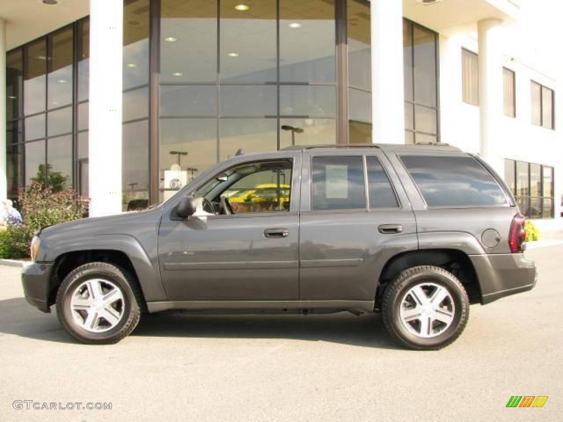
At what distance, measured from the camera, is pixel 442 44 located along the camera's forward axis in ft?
64.8

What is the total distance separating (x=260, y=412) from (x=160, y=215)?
222 centimetres

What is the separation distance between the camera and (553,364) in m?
4.52

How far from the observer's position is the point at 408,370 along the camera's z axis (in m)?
4.35

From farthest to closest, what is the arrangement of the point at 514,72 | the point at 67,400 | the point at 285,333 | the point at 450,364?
the point at 514,72
the point at 285,333
the point at 450,364
the point at 67,400

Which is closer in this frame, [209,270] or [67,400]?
[67,400]

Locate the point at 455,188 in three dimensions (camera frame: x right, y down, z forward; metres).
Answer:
(1.61, -0.21, 5.08)

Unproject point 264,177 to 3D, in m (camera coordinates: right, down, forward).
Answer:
(-0.17, -0.33, 5.50)

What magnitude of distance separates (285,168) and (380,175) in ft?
2.94

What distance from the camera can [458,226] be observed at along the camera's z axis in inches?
192

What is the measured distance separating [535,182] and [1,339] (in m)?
25.6

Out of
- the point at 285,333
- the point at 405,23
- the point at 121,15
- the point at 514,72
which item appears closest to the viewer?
the point at 285,333

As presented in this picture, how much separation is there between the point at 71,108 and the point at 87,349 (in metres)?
15.0

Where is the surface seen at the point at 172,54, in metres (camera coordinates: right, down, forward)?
(-3.13, -4.49, 15.79)

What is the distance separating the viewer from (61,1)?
52.6 feet

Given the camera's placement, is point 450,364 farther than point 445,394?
Yes

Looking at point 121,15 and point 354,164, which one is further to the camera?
point 121,15

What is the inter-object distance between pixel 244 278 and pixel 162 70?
12.1 meters

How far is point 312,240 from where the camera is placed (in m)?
4.87

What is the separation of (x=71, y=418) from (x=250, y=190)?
2.81 m

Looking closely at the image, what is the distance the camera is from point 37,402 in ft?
12.2

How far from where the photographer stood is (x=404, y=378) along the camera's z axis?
414 cm

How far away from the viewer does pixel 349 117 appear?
52.8 feet
